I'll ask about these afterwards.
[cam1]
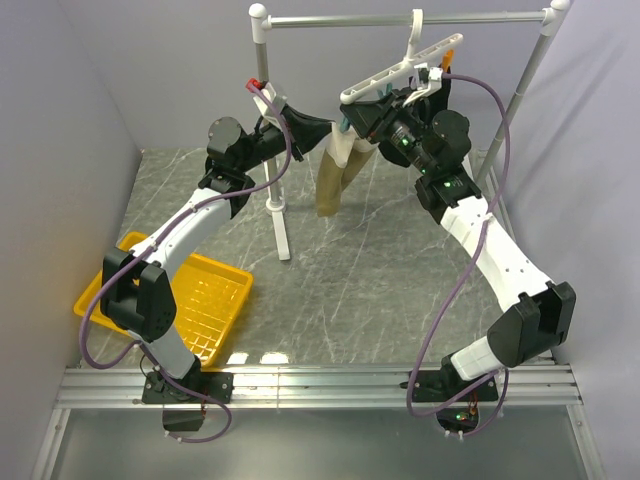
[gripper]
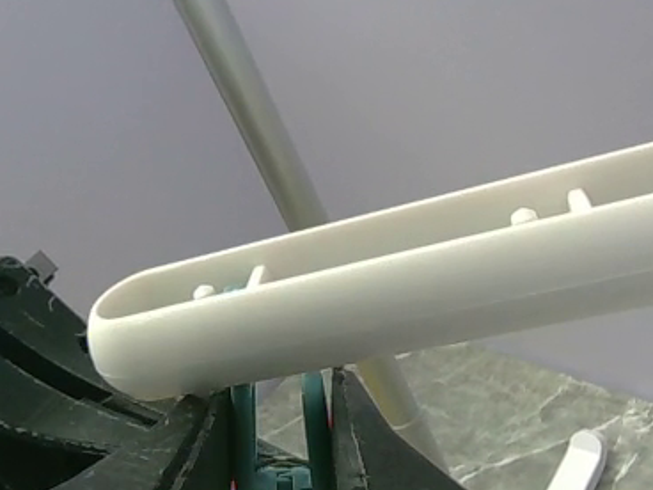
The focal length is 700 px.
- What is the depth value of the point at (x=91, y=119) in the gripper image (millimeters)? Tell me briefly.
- 751 millimetres, roughly.
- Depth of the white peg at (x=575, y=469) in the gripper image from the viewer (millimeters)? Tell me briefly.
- Approximately 599 millimetres.
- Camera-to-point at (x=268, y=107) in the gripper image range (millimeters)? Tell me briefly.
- 309 millimetres from the camera.
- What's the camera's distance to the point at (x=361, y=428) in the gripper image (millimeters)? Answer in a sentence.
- It's 106 millimetres away.
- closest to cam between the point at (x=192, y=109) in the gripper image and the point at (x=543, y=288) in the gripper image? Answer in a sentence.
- The point at (x=543, y=288) in the gripper image is in front.
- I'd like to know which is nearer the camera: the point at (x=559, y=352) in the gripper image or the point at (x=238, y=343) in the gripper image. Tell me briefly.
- The point at (x=238, y=343) in the gripper image, I think.
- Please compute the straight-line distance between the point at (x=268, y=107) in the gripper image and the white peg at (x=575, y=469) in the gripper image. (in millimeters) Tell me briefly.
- About 457 millimetres apart.
